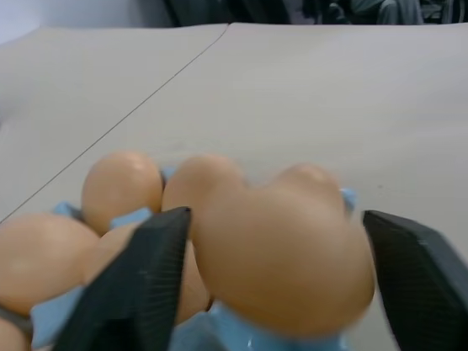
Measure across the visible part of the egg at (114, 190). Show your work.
Real size ≈ 4.4 cm
Opposite edges: (82, 204), (160, 172)
Size in pixels = √((160 − 82)² + (204 − 172)²) = 84 px
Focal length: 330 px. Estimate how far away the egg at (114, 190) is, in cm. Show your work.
Depth = focal length × real size ÷ size in pixels = 330 × 4.4 ÷ 84 = 17.3 cm
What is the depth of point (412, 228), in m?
0.080
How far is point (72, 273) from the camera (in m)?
0.133
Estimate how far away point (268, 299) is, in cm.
7.6
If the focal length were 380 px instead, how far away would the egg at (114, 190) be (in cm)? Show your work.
Depth = focal length × real size ÷ size in pixels = 380 × 4.4 ÷ 84 = 19.9 cm
